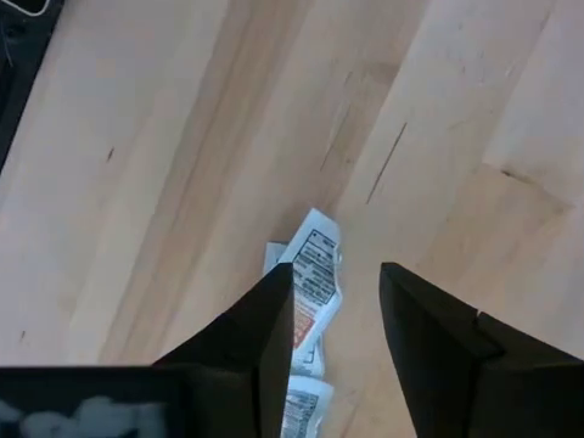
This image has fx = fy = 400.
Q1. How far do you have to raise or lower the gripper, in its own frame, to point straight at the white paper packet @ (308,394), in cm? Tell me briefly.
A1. It's 7.6 cm down.

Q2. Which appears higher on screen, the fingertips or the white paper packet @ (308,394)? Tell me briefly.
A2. The fingertips are higher in the shot.

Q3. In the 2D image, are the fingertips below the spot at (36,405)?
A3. No.

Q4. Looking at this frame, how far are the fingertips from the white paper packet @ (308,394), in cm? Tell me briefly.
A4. About 8.5 cm from the white paper packet @ (308,394).

